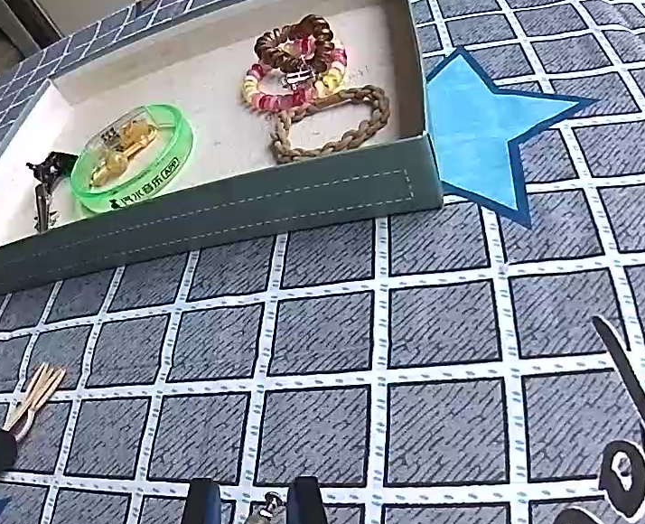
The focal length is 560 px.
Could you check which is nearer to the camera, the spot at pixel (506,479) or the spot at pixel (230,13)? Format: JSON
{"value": "spot at pixel (506,479)"}
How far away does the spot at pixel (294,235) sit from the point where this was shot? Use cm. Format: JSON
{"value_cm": 23.4}
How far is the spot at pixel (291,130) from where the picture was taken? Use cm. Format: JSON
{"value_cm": 27.6}
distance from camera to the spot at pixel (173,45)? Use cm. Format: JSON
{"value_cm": 38.3}
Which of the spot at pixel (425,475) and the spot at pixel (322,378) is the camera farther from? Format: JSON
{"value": "spot at pixel (322,378)"}
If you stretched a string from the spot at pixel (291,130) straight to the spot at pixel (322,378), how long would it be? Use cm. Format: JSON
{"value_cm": 14.1}
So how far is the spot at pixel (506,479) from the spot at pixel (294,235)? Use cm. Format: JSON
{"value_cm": 13.2}
